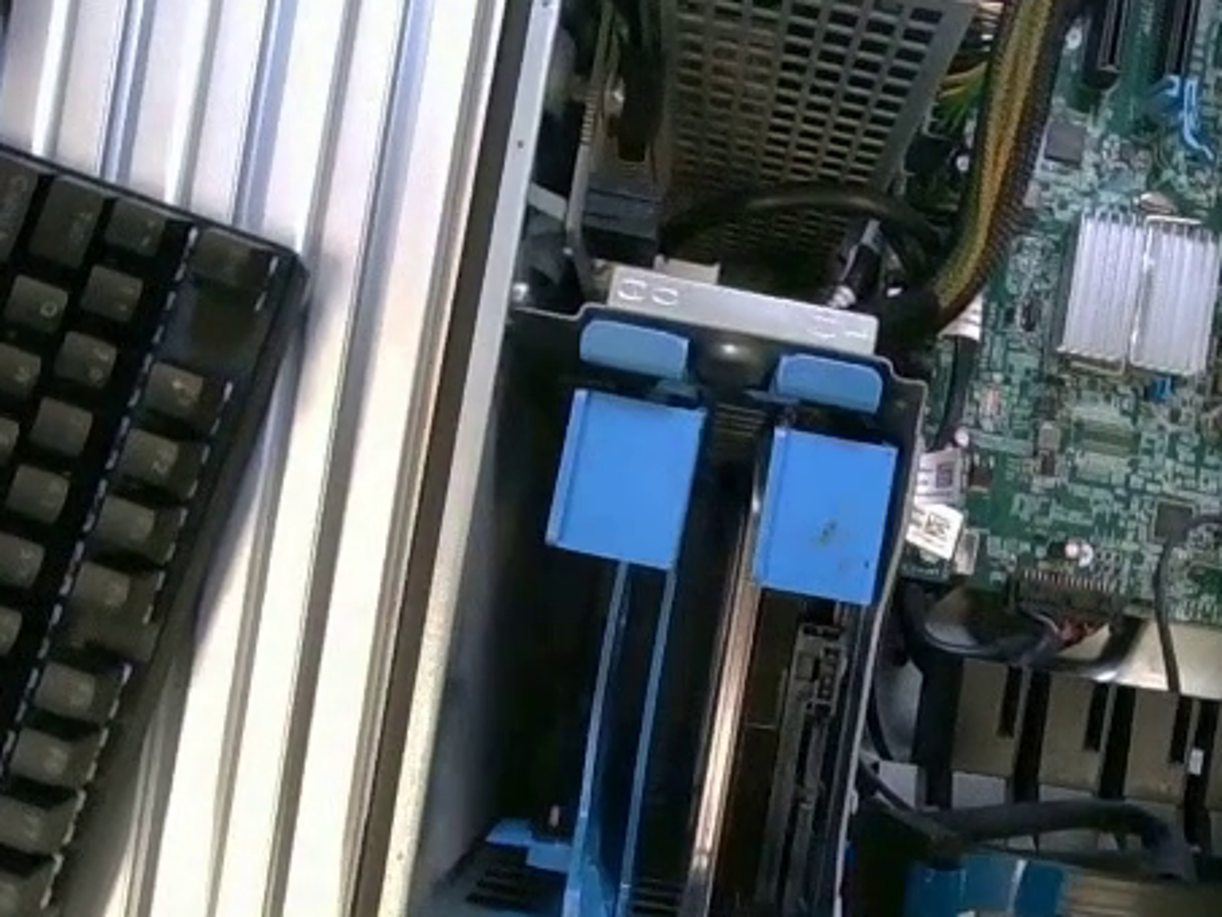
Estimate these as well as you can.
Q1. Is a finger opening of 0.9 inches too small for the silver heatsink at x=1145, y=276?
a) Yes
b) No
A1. a)

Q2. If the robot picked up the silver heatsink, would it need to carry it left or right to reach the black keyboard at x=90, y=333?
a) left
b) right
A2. a)

